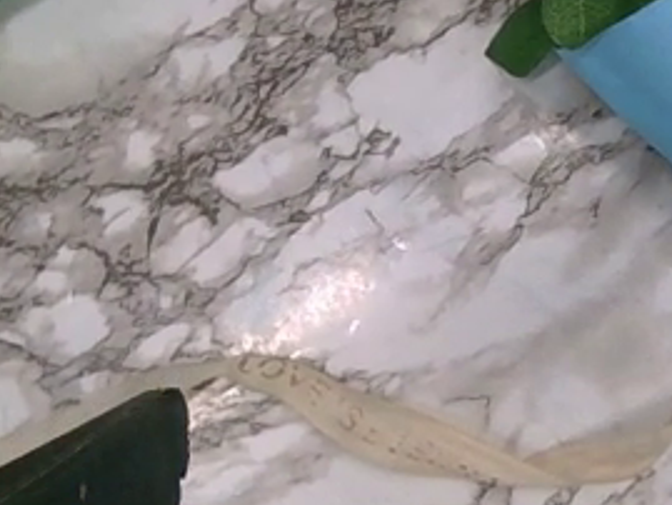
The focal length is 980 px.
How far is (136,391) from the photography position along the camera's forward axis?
37.6 centimetres

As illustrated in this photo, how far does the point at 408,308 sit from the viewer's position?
1.213ft

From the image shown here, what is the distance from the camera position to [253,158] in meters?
0.378

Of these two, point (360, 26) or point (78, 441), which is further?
point (360, 26)

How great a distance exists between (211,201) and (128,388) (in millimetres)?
76

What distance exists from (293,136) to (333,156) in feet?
0.055

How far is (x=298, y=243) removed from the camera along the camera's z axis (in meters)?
0.375

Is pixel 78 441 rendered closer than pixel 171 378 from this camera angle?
Yes

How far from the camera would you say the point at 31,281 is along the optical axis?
15.01 inches

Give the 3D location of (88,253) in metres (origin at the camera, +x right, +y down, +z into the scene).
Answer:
(-0.090, 0.001, 0.380)

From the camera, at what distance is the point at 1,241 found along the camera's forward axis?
38.3cm

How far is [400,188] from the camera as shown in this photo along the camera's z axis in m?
0.373

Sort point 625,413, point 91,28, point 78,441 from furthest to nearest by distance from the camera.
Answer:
point 91,28
point 625,413
point 78,441

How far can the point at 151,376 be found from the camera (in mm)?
376

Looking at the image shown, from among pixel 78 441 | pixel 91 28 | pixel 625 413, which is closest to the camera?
pixel 78 441

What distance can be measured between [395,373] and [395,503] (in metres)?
0.049

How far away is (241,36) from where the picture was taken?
0.381 m

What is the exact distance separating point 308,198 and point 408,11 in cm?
8.1

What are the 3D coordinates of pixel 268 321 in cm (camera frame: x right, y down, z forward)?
(-2.4, 2.6, 37.4)

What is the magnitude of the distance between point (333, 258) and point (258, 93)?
6.8 cm

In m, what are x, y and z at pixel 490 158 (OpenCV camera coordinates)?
(0.059, -0.036, 0.371)

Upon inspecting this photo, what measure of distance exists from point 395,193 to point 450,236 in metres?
0.026
